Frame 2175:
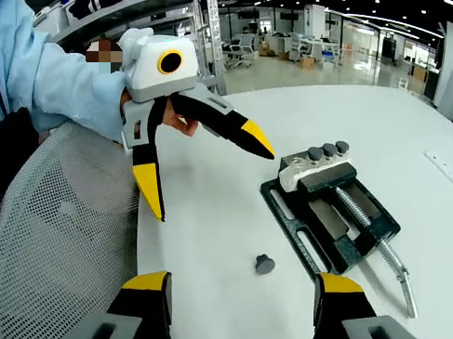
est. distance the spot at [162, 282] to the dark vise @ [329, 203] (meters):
0.186
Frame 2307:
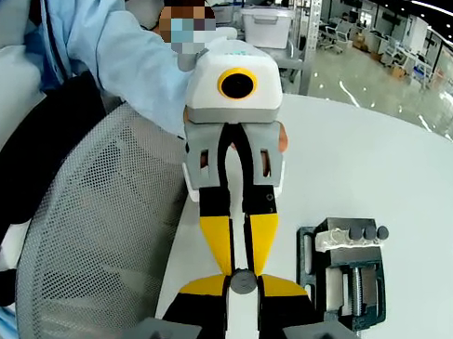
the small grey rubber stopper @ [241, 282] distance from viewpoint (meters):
0.114
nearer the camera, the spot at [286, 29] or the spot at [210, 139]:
spot at [210, 139]
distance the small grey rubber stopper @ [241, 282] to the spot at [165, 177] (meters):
0.228
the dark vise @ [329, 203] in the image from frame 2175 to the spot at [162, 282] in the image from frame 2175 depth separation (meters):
0.109
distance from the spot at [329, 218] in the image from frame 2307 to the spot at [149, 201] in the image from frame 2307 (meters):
0.256
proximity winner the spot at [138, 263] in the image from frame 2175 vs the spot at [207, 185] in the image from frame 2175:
spot at [138, 263] in the image from frame 2175
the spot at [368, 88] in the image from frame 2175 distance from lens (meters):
0.613
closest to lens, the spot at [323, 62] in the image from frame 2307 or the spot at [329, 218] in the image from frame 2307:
spot at [329, 218] in the image from frame 2307
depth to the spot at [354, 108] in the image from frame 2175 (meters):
0.444
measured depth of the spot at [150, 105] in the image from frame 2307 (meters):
0.236
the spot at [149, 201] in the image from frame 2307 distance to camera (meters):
0.281
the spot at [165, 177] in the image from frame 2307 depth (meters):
0.306
